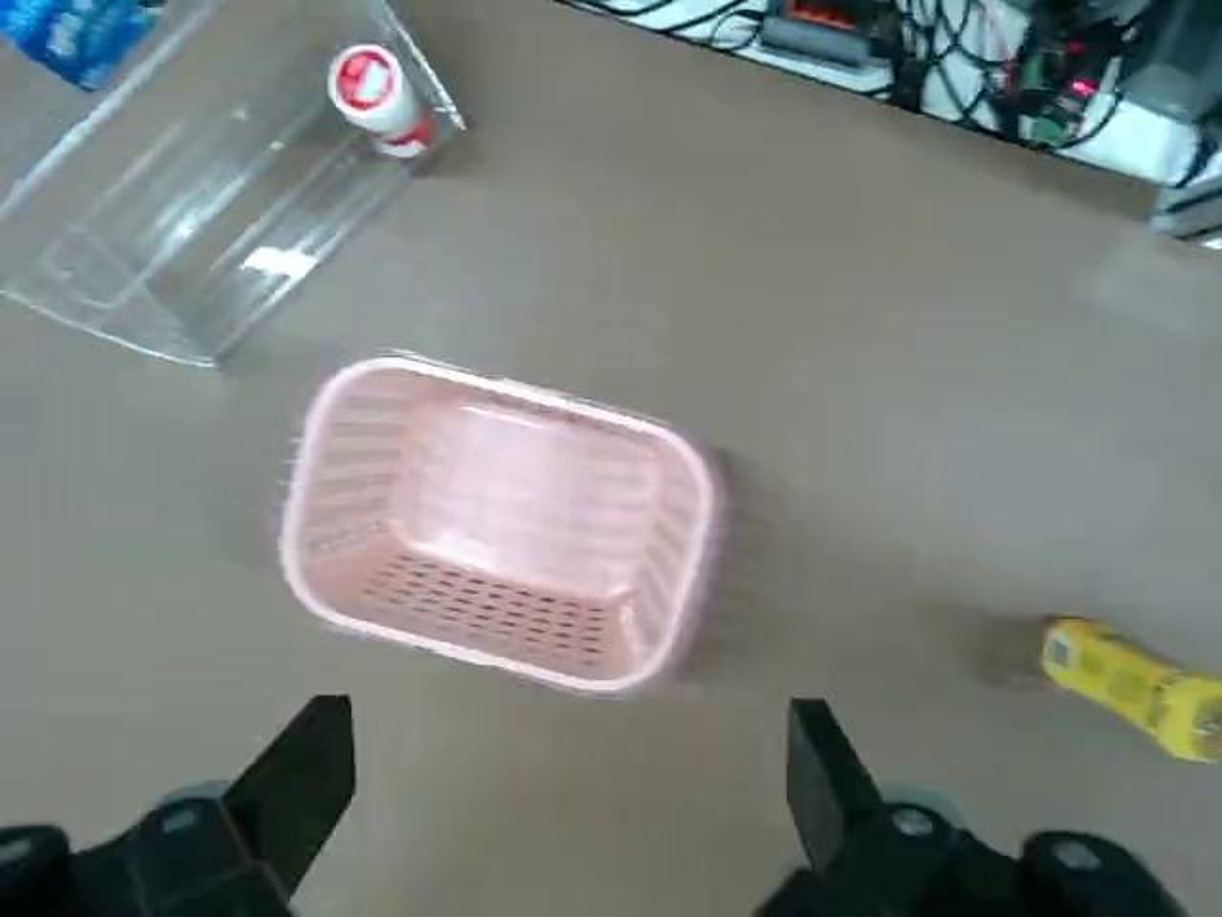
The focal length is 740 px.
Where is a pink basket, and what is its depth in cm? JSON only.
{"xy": [516, 526], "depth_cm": 68.0}
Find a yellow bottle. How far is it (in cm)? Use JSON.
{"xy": [1096, 663], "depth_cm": 61.9}
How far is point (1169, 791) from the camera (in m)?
0.701
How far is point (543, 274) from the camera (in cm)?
66.8
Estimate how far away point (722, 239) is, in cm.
66.5
